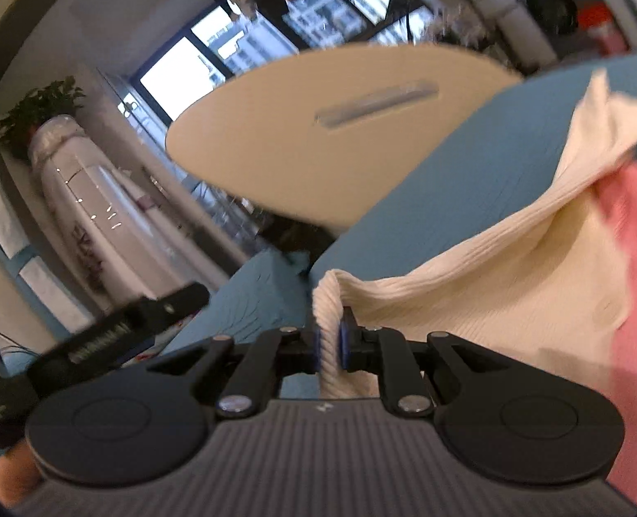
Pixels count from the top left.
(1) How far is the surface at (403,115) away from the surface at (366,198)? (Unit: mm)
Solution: 287mm
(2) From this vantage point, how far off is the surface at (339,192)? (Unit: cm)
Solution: 90.0cm
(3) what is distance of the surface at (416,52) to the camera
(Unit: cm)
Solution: 78.1cm
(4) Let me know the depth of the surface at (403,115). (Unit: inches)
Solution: 32.8in
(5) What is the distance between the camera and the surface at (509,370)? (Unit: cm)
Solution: 6.3cm
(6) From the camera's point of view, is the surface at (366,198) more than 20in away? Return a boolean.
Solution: true
